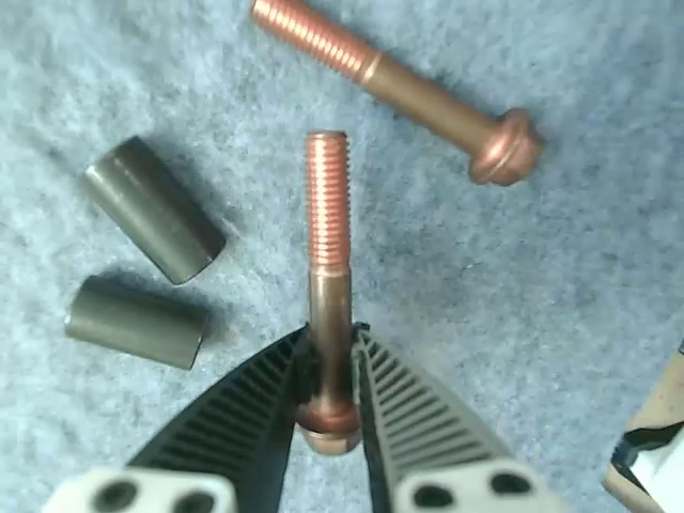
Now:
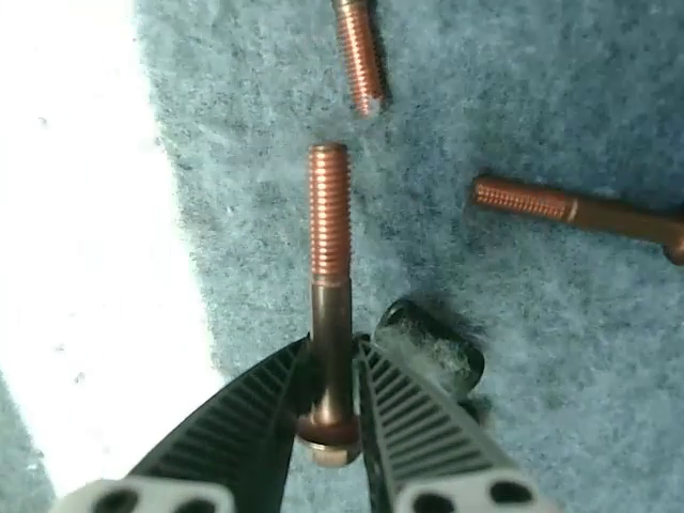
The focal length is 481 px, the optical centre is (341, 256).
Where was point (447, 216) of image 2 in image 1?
[212, 33]
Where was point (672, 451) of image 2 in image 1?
hidden
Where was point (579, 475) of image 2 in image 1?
hidden
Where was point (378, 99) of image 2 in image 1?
out of view
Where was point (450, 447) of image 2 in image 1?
on the gripper
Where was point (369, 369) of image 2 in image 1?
on the gripper
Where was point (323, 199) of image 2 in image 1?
moved
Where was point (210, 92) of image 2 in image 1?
out of view
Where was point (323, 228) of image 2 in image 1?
moved
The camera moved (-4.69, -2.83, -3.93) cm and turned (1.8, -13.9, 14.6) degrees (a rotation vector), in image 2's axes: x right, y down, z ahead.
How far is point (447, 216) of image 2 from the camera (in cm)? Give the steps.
Match in image 1: (212, 33)
Lens distortion: small
Corrected for the turn = (212, 33) rotated by (-1.8, 13.9, -14.6) degrees = (285, 84)
Shift in x = 285 - 447 = -162 px
Pixels from centre = 285 - 341 = -56 px
Depth = (focal length · move right - pixels from centre · move ahead) / shift = (481 · (-4.69) - (-56) · (-3.93)) / (-162) = (-2255.89 - 220.08) / (-162) = -2475.97 / (-162) = 15.3 cm
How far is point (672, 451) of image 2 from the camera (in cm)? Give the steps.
Match in image 1: hidden, so can't triangulate
Depth by eye ≈ 19.0 cm
